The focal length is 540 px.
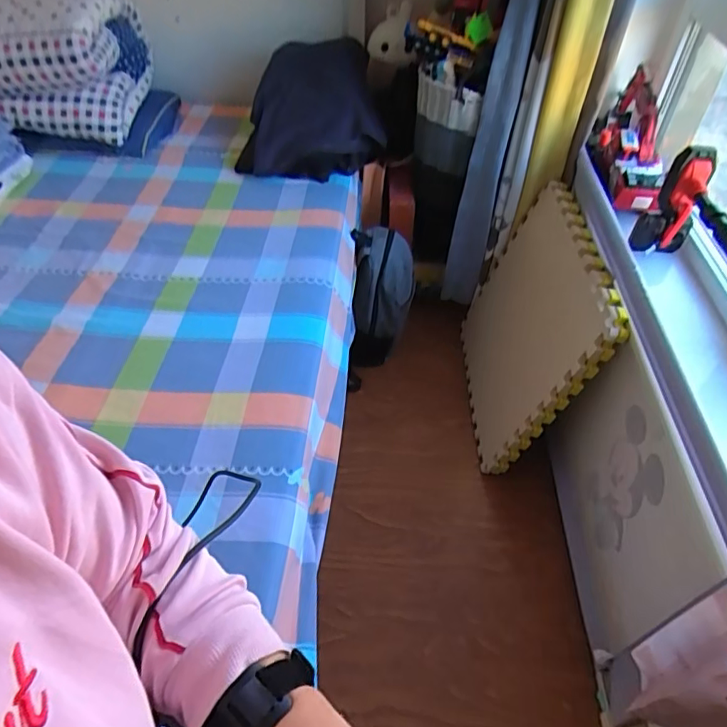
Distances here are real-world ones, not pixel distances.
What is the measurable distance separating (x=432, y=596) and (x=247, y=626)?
1.05m

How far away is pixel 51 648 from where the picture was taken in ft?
0.77

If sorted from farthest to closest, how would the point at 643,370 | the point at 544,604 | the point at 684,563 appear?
the point at 544,604 → the point at 643,370 → the point at 684,563

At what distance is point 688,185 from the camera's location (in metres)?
1.10

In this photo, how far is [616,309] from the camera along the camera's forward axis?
3.743 feet

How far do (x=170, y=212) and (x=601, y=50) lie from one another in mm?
1182

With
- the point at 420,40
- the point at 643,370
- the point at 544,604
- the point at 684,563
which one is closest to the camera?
the point at 684,563

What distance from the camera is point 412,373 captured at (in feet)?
6.03

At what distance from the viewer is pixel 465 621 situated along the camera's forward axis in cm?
124.7

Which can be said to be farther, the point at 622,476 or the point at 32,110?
the point at 32,110

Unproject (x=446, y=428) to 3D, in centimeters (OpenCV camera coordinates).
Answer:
(25.9, 20.3, 168.4)

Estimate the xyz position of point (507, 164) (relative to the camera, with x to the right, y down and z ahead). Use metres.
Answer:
(0.405, -0.561, 1.524)

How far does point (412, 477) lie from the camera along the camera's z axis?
1.53 metres

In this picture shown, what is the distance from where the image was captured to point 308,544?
0.98 m

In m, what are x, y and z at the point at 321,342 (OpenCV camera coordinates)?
(-0.091, -0.046, 1.182)

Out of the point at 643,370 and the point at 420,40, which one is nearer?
the point at 643,370

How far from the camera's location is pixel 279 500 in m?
0.92

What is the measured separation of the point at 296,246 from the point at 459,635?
1.03 metres

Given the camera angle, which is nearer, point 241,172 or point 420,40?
point 420,40

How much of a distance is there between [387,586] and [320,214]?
1.00 meters

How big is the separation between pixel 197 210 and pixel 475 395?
39.71 inches

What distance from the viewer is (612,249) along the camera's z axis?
1.18m

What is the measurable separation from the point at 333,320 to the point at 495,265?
0.73 metres
